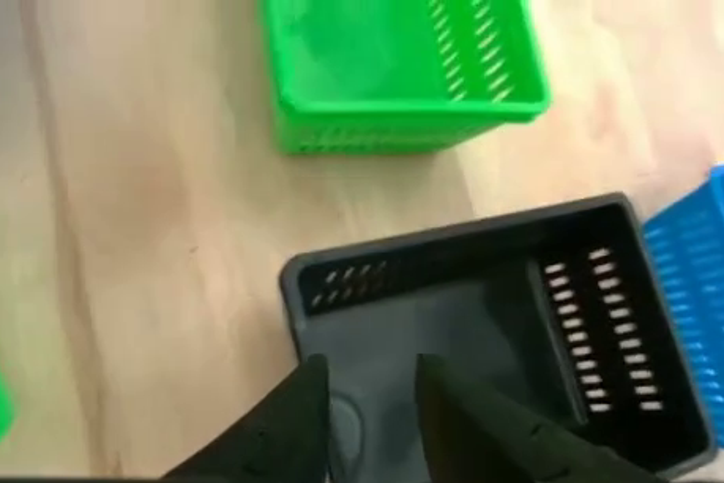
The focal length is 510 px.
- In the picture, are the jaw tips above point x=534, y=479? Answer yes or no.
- Yes
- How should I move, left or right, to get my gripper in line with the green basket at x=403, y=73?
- Right
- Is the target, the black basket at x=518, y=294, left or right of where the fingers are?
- Right
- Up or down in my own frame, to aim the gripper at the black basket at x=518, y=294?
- Down
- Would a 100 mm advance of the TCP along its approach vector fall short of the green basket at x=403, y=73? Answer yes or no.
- Yes
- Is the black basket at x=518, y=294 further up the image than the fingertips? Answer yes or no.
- Yes
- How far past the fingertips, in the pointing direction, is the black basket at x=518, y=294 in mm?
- ~136 mm
